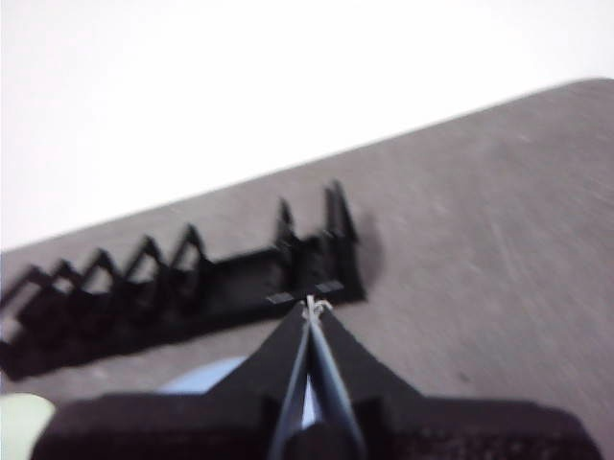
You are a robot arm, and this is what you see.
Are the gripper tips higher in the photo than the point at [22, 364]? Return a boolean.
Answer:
True
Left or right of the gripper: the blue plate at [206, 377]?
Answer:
left
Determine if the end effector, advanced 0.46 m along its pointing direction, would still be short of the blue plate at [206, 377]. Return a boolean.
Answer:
False
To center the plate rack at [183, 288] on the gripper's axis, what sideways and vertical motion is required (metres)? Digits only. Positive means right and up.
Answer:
(-0.140, -0.157)
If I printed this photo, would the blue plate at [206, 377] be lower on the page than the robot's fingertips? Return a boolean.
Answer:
True
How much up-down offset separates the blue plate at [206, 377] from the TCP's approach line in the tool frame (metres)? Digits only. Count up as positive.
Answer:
-0.188
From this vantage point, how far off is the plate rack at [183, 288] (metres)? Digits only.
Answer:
0.465
